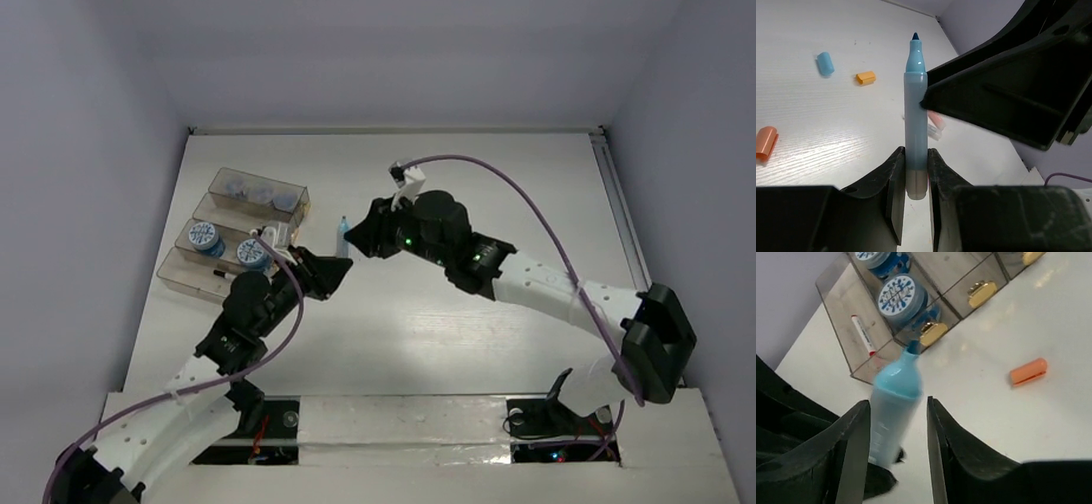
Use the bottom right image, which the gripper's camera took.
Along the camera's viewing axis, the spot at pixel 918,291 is 39.6cm out.
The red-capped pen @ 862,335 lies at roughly 51.6cm from the camera.
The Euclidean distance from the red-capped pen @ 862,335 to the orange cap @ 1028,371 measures 28.1cm.
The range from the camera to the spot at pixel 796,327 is 62.8cm.
